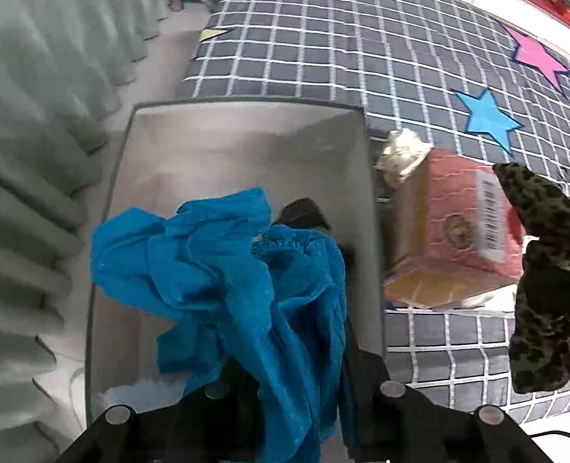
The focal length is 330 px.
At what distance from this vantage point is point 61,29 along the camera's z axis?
581 millimetres

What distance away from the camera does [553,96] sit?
0.436m

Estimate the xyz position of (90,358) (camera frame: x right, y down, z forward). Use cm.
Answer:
(-13.2, 8.3, 18.1)

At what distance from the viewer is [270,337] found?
7.5 cm

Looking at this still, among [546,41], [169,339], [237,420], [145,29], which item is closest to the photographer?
[237,420]

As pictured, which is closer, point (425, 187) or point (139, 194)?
point (425, 187)

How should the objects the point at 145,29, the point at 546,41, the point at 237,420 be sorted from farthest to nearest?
the point at 546,41 > the point at 145,29 > the point at 237,420

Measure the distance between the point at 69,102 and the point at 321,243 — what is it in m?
0.937

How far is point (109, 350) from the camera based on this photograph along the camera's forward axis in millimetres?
208

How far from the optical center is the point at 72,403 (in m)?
0.697

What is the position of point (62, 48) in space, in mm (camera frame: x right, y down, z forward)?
(-589, -482, 615)

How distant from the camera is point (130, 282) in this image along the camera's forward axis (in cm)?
6.8

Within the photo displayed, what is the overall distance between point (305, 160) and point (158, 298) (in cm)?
28.6

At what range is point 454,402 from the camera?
0.262 metres

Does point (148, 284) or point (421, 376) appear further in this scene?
point (421, 376)

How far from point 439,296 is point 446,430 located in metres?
0.202

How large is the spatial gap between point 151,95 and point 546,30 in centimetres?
220.1

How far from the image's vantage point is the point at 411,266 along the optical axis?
0.193 meters

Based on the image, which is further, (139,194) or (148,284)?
(139,194)

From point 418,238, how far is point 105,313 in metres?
0.219

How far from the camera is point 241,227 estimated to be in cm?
8.9

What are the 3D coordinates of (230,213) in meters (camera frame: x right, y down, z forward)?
(-0.015, -0.005, 0.089)

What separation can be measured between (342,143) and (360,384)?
26.5cm
